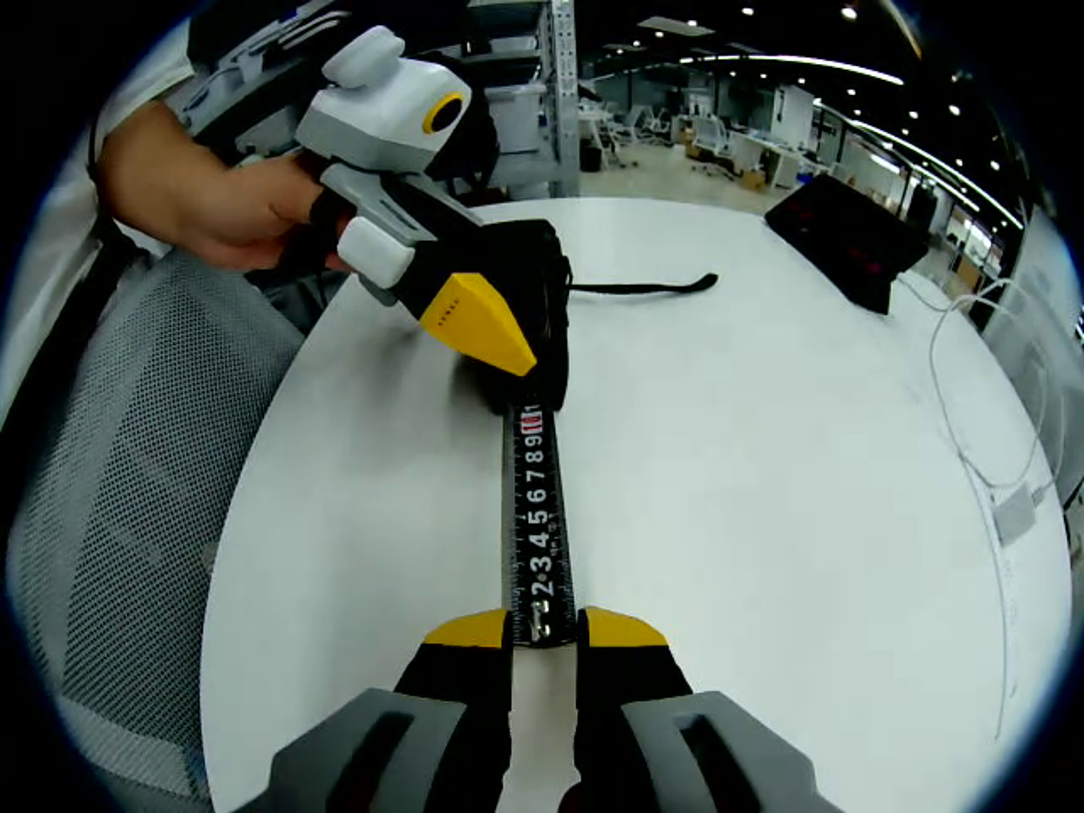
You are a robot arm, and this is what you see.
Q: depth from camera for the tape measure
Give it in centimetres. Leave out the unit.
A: 11.4
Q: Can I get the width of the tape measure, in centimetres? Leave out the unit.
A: 2.2
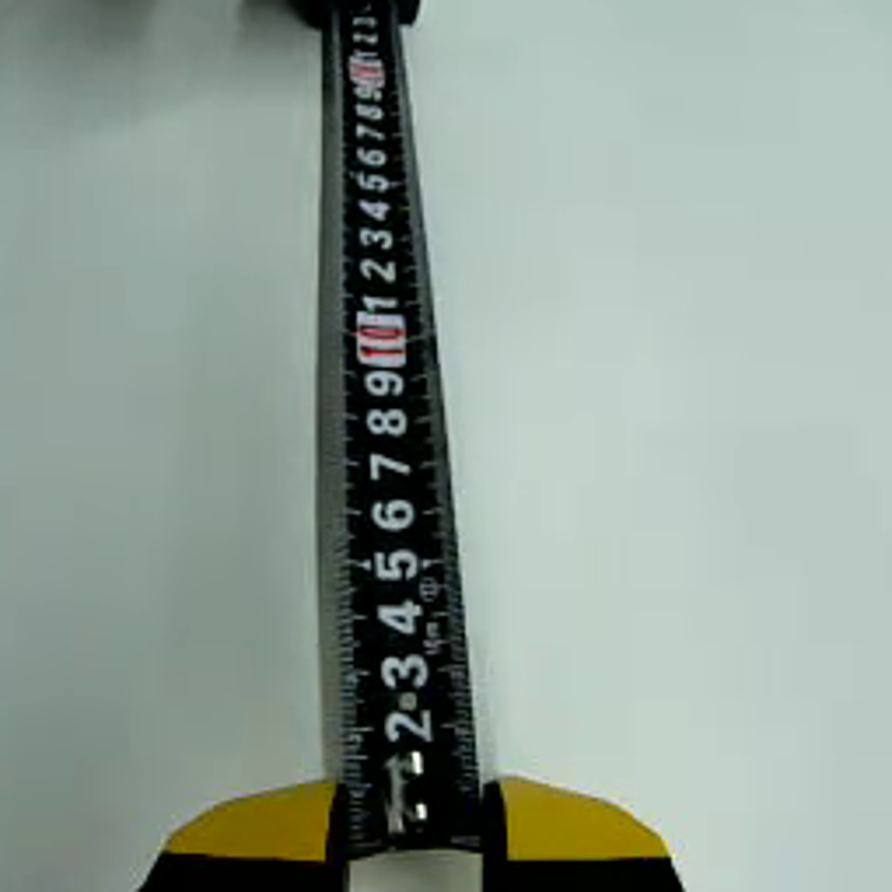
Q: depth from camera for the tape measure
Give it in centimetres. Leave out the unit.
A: 13.0
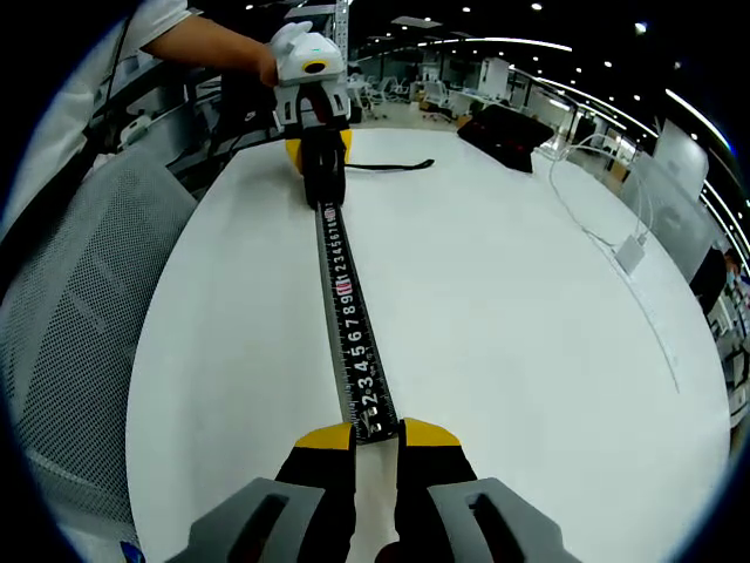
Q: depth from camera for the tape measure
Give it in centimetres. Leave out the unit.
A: 12.5
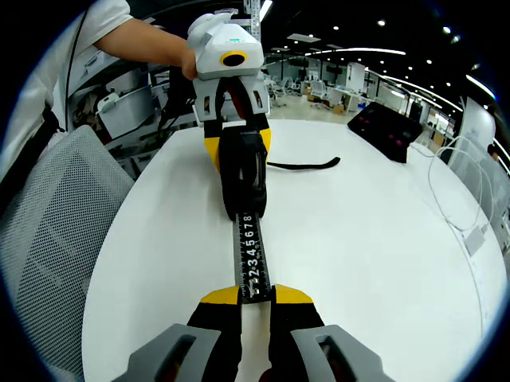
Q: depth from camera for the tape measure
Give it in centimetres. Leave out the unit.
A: 12.3
